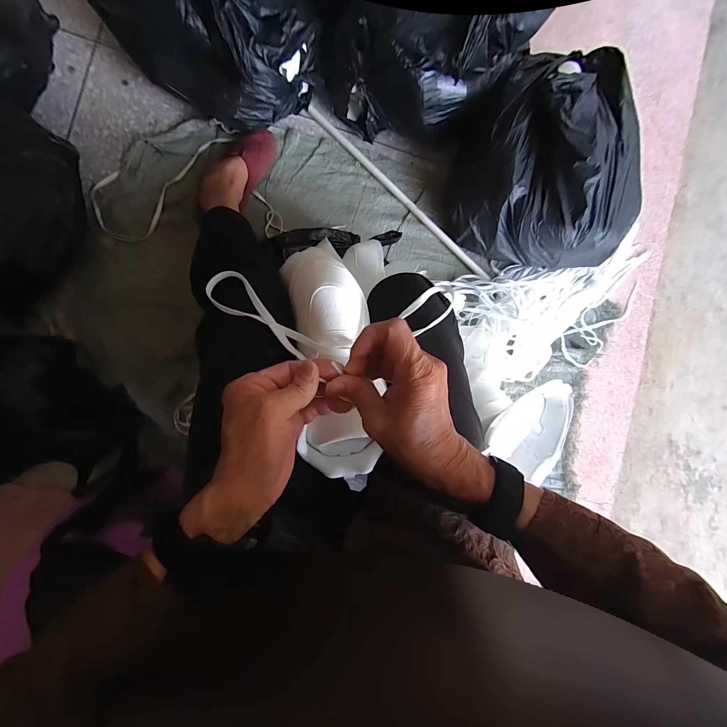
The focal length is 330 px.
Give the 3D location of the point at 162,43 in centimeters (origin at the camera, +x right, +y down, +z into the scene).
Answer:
(-35.4, -56.3, 57.4)

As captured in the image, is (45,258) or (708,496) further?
(708,496)

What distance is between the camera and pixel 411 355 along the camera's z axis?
23.9 centimetres

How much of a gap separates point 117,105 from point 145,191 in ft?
0.760

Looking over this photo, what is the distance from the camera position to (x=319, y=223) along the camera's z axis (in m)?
0.789

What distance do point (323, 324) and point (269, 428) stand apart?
0.537 feet

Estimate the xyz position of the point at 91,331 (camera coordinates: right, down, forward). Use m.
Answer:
(-0.617, -0.073, 0.738)

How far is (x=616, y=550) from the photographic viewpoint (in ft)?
0.800

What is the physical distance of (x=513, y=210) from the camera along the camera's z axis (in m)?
0.674

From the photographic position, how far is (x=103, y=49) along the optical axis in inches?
30.10

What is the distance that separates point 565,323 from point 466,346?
418mm

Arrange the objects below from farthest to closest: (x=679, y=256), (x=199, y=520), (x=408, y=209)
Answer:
(x=679, y=256) → (x=408, y=209) → (x=199, y=520)

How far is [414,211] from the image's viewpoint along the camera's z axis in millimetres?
805

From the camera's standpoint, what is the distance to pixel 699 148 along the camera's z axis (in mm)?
950

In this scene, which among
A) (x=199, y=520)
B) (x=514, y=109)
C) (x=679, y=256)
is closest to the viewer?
(x=199, y=520)

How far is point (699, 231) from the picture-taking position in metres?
0.962

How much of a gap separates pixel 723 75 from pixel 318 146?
1.223 m

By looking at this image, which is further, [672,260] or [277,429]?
[672,260]

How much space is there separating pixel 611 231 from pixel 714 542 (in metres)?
1.006

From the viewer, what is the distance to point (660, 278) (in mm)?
943

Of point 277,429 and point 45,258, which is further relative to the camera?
point 45,258

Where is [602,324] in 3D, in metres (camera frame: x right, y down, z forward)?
(0.642, -0.105, 0.884)

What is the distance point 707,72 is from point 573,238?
0.872m
